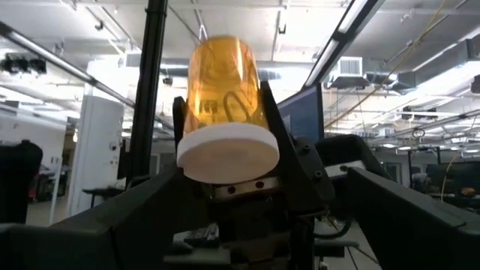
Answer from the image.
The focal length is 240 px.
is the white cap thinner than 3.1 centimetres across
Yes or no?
No
